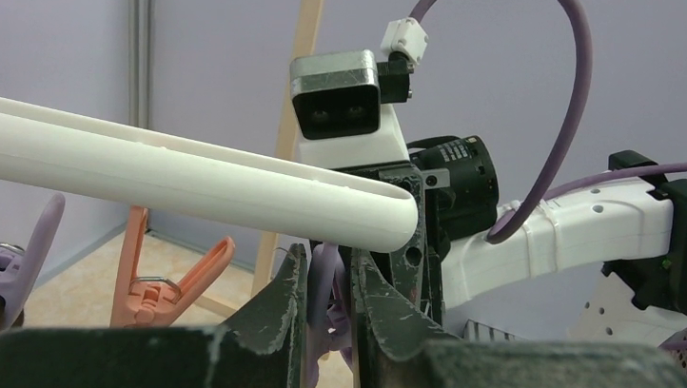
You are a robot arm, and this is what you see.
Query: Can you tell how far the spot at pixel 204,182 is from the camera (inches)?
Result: The depth is 4.1 in.
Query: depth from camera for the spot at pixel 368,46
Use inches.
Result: Approximately 25.5 in.
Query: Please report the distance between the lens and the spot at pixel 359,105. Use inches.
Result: Depth: 7.9 in.
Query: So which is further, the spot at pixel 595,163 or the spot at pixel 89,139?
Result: I'd go with the spot at pixel 595,163.
